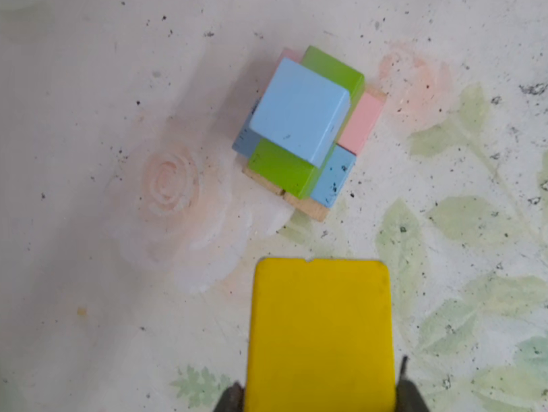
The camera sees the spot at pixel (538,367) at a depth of 0.239m.
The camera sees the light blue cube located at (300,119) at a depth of 0.173m.
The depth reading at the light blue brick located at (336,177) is 0.230m.
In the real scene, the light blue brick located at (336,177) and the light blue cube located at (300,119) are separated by 0.063m, point to point.
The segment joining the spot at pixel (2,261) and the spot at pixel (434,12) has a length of 0.295m.
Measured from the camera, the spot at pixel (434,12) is 0.247m away.
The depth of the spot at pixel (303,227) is 0.263m.
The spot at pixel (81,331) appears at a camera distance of 0.291m.
